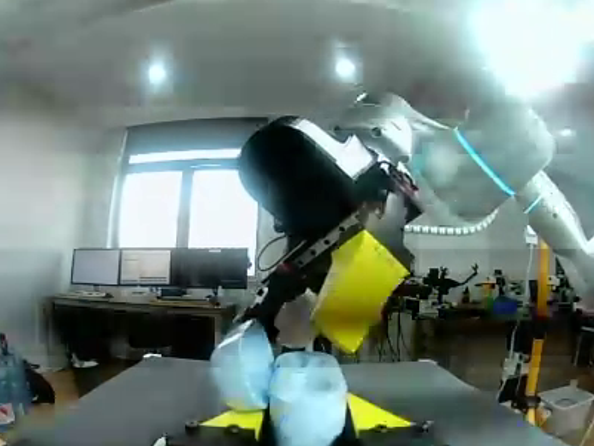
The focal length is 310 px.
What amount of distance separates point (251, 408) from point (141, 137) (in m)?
3.46

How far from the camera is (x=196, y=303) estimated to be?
82.19 inches

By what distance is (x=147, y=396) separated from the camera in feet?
1.32

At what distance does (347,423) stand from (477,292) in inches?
109.95

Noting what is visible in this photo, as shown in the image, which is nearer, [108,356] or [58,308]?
[58,308]

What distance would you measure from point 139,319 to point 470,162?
9.396ft

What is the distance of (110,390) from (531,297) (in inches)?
116.10

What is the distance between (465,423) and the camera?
31.6 cm

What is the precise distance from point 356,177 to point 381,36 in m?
2.23

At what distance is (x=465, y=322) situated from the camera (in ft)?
4.34

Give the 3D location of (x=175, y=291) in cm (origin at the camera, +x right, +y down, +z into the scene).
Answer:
(-99.6, 52.6, 236.5)

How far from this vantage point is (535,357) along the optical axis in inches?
27.89

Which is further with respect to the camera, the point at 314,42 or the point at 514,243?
the point at 514,243

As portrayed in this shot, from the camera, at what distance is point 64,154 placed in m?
2.28

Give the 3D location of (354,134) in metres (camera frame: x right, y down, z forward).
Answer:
(0.048, -0.078, 0.259)

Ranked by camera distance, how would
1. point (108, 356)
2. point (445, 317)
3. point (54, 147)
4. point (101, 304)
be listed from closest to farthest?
1. point (445, 317)
2. point (101, 304)
3. point (54, 147)
4. point (108, 356)

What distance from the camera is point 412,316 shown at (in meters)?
1.66

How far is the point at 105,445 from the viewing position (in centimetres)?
23.8

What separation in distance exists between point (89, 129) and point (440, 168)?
133.60 inches

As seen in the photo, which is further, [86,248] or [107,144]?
[107,144]

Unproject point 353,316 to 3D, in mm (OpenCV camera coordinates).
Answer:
(20, 33, 105)

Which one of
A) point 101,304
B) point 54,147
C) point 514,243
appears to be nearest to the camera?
point 101,304

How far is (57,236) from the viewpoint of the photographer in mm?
2207
